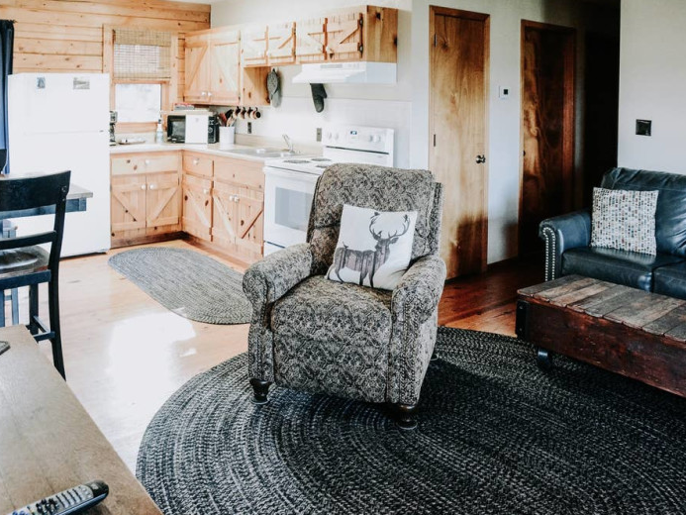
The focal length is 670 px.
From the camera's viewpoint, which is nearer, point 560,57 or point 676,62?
point 676,62

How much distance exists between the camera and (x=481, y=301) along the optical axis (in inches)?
182

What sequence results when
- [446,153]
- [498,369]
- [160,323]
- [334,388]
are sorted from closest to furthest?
[334,388] → [498,369] → [160,323] → [446,153]

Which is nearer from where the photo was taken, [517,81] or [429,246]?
[429,246]

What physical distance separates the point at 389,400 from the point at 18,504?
1.72 metres

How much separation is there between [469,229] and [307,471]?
10.5ft

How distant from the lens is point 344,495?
229 cm

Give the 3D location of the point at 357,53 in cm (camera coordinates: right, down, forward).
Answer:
(10, -136, 451)

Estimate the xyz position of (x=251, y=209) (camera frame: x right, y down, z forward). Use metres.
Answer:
(-0.74, -0.39, 5.45)

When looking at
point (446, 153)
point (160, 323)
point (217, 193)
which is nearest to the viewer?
point (160, 323)

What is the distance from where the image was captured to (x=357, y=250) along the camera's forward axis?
314 centimetres

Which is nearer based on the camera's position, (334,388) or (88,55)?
(334,388)

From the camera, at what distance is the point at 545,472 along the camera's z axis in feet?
8.01

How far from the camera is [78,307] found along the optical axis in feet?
14.4

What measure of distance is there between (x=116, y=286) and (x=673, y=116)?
397cm

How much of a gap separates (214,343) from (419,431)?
1.46 m

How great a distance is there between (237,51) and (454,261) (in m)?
2.64

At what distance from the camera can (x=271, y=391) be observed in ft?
10.2

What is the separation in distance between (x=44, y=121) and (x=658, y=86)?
453cm

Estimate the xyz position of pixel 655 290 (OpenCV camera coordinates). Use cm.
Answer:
(166, 18, 356)

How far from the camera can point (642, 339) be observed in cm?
286

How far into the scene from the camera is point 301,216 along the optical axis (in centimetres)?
492

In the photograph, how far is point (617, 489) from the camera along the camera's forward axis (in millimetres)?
2339
